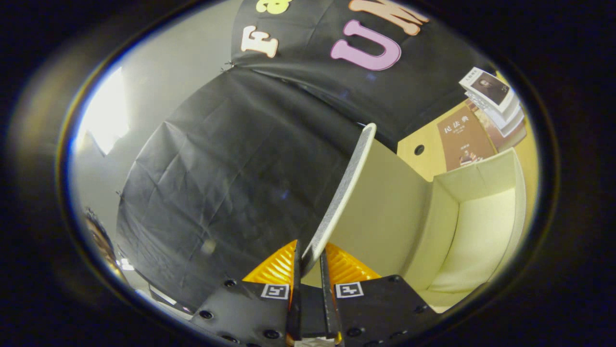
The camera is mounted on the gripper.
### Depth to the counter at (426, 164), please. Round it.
~49 centimetres

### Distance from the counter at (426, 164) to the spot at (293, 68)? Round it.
~98 centimetres

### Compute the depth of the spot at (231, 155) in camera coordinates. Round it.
~72 centimetres

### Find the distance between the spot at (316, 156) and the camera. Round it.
~79 centimetres

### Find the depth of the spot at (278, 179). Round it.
~73 centimetres

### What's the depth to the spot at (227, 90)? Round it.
~83 centimetres

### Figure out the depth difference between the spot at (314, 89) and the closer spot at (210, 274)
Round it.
~32 centimetres

